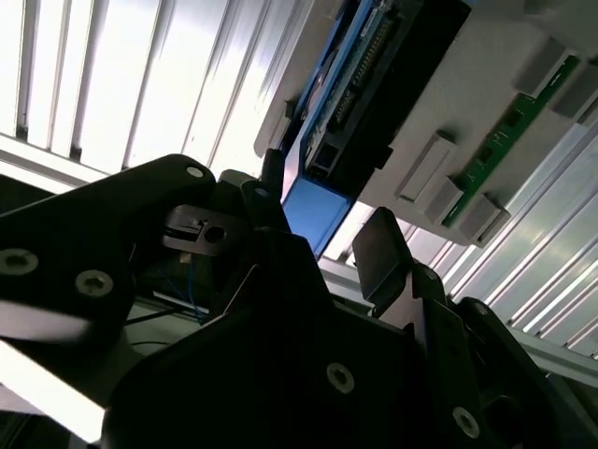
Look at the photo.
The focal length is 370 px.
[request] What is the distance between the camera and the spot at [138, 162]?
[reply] 29.3 cm.
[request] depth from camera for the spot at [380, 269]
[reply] 12.8 cm.
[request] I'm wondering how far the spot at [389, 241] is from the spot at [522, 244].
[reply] 26.3 cm.
